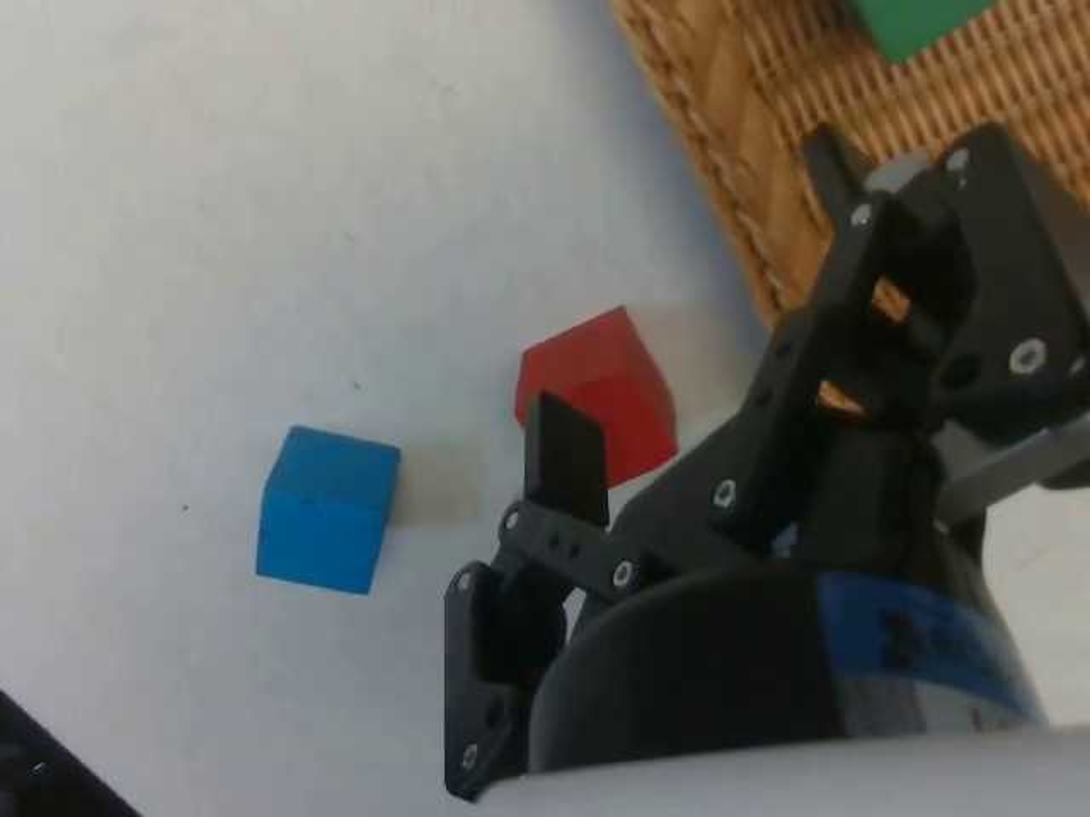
Query: Find the real distance, not the image one, between the blue block near (327, 497) and the red block near (596, 365).
Result: 12.7 centimetres
Query: width check, the blue block near (327, 497) vs 10 centimetres: is it wider
Result: No
